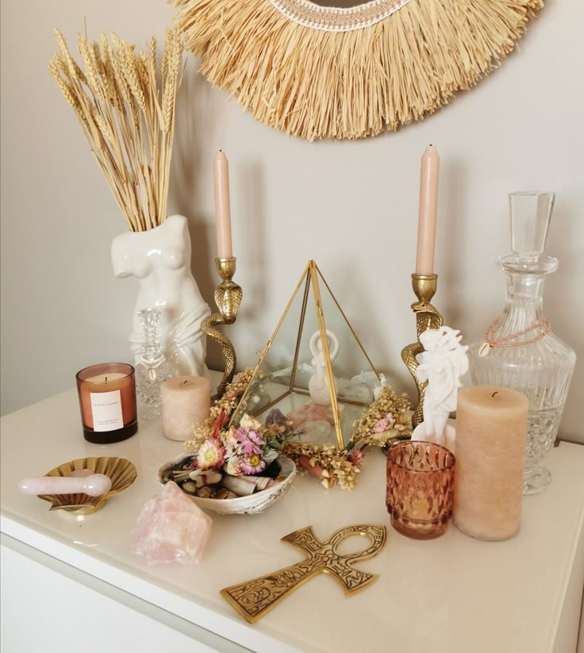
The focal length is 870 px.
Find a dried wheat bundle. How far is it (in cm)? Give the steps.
Location: (126, 117)
Edge pixels: (104, 35), (153, 227)
Size in pixels = sqrt((153 - 104)^2 + (227 - 35)^2) = 198 px
True size: about 23.0 cm
Depth = focal length * true size / size in pixels = 870 * 23.0 / 198 = 101.1 cm
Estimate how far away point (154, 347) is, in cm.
100.4
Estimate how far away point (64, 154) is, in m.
1.233
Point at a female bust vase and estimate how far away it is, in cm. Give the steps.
Location: (166, 290)
Edge pixels: (147, 231), (194, 375)
Size in pixels = sqrt((194 - 147)^2 + (375 - 231)^2) = 151 px
True size: about 18.0 cm
Depth = focal length * true size / size in pixels = 870 * 18.0 / 151 = 103.7 cm
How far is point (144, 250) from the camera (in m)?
1.015
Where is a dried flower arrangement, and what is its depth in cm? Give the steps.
Location: (310, 455)
Edge pixels: (193, 428), (409, 438)
Size in pixels = sqrt((409 - 193)^2 + (438 - 428)^2) = 216 px
True size: about 22.0 cm
Depth = focal length * true size / size in pixels = 870 * 22.0 / 216 = 88.6 cm
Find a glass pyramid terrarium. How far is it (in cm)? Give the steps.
Location: (312, 368)
Edge pixels: (310, 443), (313, 262)
Size in pixels = sqrt((313 - 310)^2 + (443 - 262)^2) = 181 px
True size: about 18.6 cm
Depth = focal length * true size / size in pixels = 870 * 18.6 / 181 = 89.4 cm
